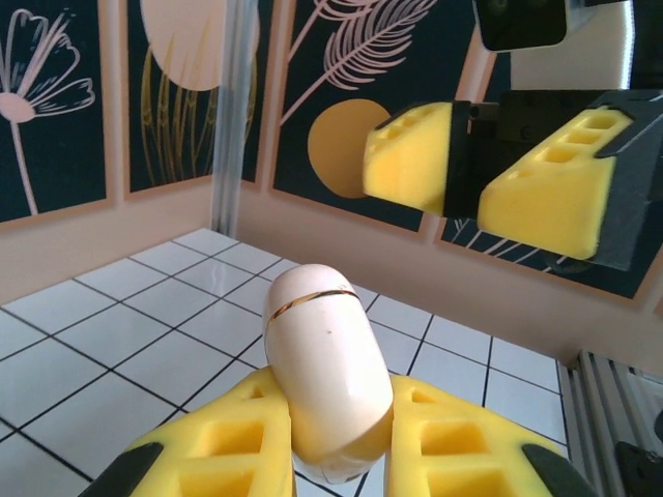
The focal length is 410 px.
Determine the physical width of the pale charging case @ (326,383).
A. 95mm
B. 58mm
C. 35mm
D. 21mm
D
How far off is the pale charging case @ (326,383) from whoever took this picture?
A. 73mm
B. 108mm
A
